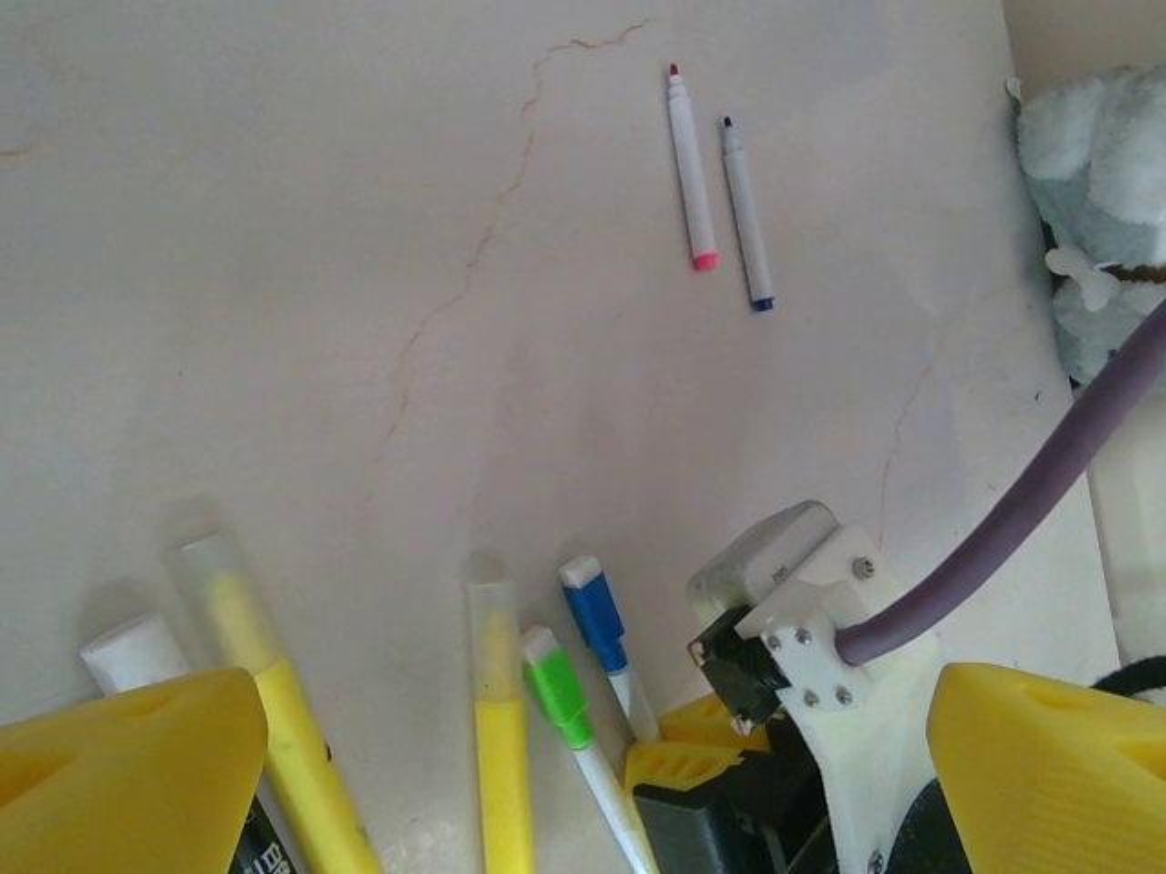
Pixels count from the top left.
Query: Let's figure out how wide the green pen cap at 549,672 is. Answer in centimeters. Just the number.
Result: 1.4
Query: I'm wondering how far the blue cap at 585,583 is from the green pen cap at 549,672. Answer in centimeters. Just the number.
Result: 3.1
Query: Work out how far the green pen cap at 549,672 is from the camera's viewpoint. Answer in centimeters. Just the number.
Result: 22.8
